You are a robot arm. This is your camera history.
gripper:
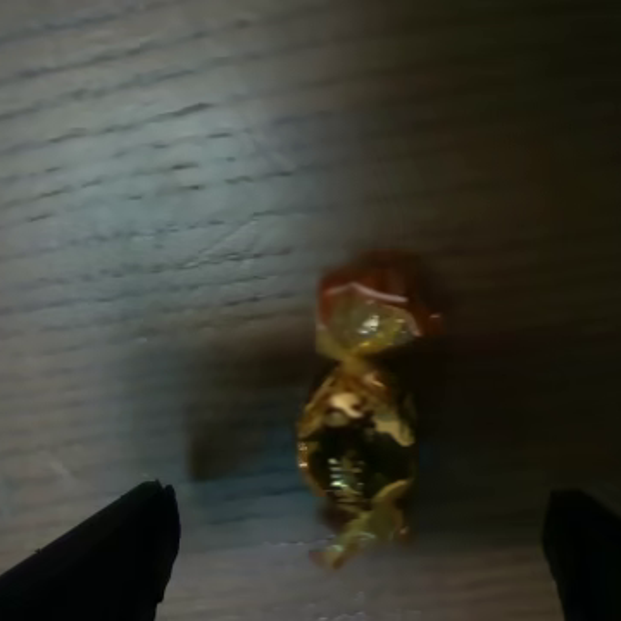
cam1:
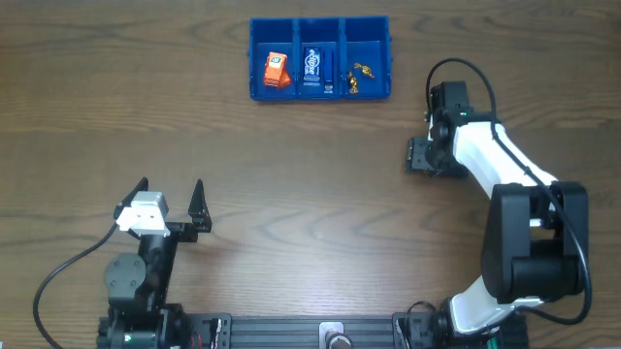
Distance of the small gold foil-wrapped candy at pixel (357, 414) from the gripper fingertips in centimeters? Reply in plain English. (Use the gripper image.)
Distance is 1.6 cm.
